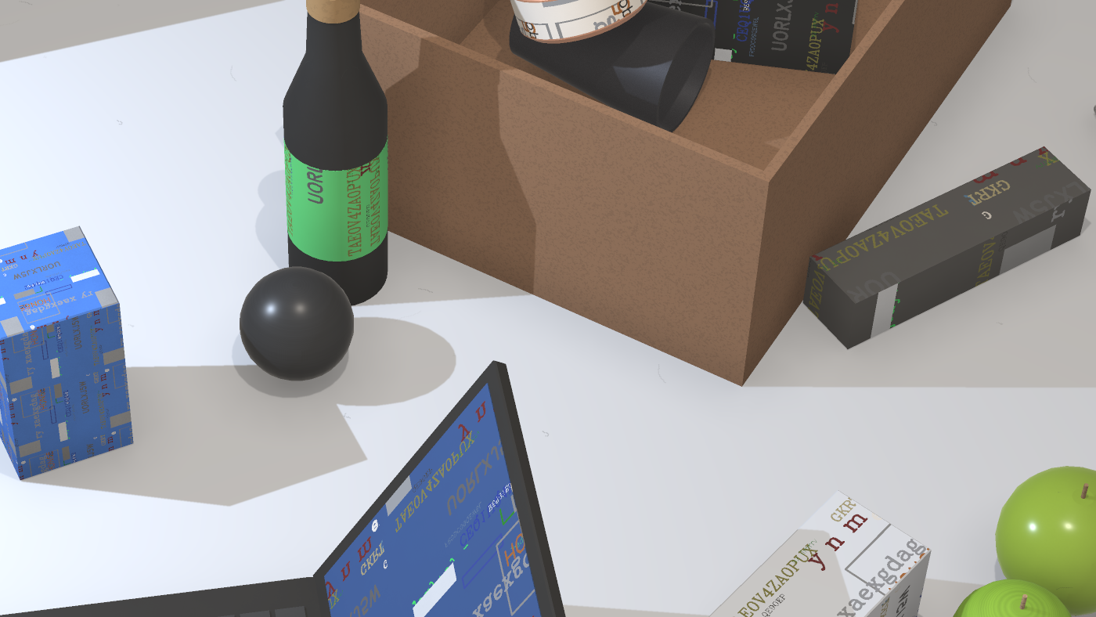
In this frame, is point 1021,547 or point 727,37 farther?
point 727,37

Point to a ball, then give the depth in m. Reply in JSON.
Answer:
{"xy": [297, 323], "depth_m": 1.678}

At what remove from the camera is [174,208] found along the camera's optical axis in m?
1.819

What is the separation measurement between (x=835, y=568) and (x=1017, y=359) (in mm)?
261

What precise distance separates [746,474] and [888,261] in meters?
0.164

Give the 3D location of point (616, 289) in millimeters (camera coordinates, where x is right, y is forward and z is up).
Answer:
(41, 1737, 11)

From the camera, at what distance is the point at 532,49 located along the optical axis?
1.866 m

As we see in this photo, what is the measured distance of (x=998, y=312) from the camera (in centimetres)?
178.6

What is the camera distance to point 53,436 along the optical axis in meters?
1.653

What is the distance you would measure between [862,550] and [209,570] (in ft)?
1.184

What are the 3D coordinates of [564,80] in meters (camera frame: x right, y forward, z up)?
(0.010, 1.873, 0.145)

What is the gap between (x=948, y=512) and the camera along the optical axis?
5.503 feet

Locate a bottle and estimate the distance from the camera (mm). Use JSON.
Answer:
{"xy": [337, 155], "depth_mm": 1674}

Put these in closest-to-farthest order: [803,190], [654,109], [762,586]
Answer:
[762,586]
[803,190]
[654,109]

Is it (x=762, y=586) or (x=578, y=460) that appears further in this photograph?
(x=578, y=460)

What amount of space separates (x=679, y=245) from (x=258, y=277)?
0.270m

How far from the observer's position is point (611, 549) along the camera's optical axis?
165.0cm

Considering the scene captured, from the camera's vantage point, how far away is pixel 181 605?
159.7cm

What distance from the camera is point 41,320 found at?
1.589 m
